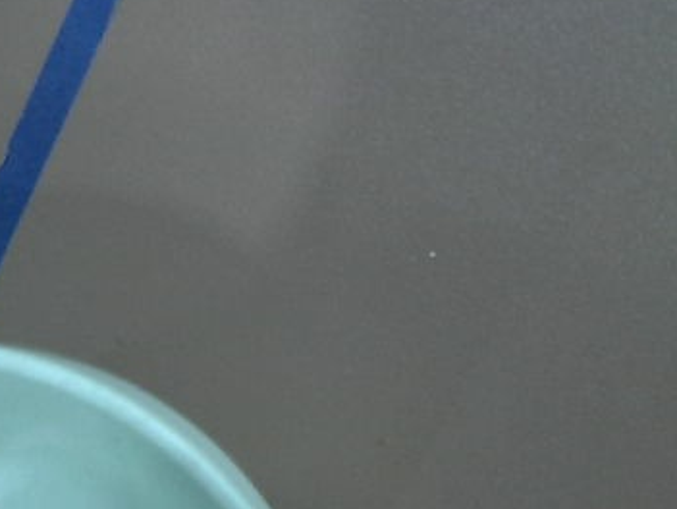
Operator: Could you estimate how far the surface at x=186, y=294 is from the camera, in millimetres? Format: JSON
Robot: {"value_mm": 188}
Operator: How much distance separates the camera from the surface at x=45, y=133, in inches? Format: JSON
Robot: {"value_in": 7.4}
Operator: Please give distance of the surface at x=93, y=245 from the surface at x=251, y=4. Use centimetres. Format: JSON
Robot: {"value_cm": 6.1}
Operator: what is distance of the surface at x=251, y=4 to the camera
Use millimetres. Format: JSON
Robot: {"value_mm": 183}
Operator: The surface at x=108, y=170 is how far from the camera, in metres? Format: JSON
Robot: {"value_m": 0.187}
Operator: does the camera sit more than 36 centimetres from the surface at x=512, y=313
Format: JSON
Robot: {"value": false}
